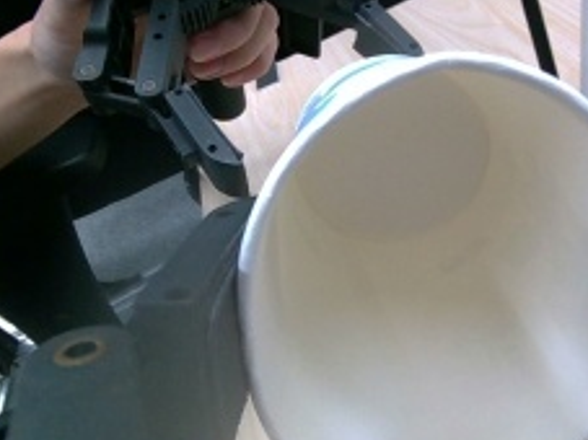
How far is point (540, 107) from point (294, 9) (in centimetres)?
18.0

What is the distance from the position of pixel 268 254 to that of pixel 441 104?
6.2cm

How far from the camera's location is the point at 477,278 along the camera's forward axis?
0.124 meters

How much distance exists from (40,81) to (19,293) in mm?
211

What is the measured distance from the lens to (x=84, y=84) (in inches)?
8.47

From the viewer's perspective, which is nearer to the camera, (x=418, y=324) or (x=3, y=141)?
(x=418, y=324)

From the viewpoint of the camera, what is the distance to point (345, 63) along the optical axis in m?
0.463

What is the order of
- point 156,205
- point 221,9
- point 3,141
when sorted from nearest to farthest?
point 221,9 → point 3,141 → point 156,205

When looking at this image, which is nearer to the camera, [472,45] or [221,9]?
[221,9]

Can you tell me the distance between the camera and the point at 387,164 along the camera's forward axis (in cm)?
13.9

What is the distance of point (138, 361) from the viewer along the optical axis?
0.219 ft

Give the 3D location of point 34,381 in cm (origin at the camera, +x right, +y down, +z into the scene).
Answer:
(-2.6, 1.7, 6.4)

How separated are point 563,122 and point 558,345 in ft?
0.129

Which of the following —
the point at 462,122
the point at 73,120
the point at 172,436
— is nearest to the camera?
the point at 172,436

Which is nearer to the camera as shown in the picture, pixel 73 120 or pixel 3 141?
pixel 3 141

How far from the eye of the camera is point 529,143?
0.100 meters

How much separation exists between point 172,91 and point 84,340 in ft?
0.506

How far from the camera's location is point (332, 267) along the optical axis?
0.426 feet

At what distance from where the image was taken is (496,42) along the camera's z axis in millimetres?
390

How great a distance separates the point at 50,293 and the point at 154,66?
0.335 metres

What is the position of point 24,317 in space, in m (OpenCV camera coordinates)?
(-0.215, 0.079, 0.508)

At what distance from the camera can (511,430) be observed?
0.291ft

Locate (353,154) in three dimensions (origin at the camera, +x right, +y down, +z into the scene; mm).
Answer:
(15, -16, 137)
